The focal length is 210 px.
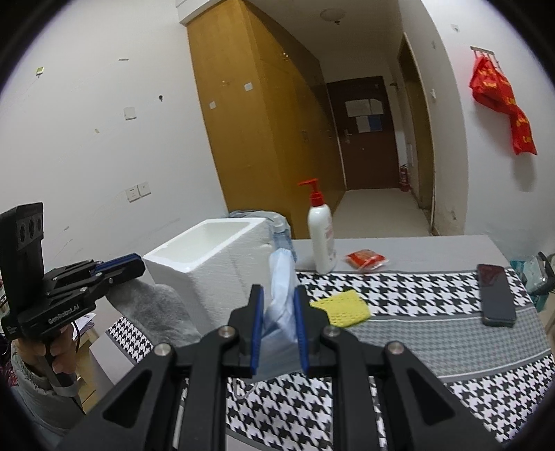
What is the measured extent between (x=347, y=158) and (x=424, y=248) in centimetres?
352.5

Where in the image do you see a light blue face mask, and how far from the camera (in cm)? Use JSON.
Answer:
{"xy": [281, 301], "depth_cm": 10.7}

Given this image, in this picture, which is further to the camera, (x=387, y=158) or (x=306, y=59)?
(x=387, y=158)

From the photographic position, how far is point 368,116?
299.7 centimetres

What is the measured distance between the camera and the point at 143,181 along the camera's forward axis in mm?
1107

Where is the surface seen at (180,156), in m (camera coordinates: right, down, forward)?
(-0.713, -0.580, 1.354)

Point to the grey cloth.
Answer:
(156,312)

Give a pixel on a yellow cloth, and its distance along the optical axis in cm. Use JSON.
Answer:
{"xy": [342, 306], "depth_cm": 32.5}

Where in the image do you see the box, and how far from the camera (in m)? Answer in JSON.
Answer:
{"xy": [211, 256], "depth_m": 0.270}

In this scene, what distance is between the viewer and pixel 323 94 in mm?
2787

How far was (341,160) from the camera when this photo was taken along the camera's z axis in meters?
3.576

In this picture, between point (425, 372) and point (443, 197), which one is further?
point (443, 197)

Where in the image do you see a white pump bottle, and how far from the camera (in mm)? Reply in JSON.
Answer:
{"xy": [320, 239], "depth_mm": 413}

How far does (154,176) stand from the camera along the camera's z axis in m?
1.179

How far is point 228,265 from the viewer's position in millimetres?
296

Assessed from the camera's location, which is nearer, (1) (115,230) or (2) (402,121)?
(1) (115,230)

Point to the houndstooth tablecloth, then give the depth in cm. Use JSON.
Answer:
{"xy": [416, 295], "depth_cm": 31.1}

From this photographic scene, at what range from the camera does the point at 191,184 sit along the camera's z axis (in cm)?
147.1

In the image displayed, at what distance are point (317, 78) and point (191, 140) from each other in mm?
2420

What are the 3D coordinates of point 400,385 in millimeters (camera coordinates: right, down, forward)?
(38, 46, 45)

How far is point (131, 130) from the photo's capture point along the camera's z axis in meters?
0.977

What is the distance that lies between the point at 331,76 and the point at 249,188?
2.978m

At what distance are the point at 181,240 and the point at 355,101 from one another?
12.431 ft
